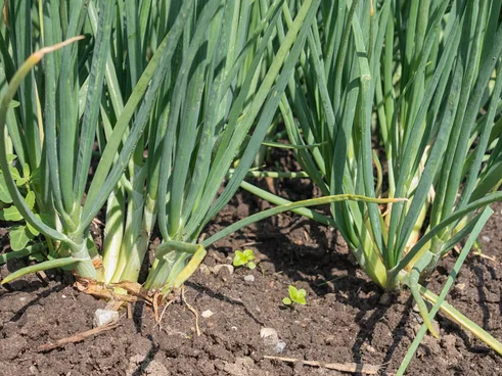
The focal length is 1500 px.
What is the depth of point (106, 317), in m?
1.246
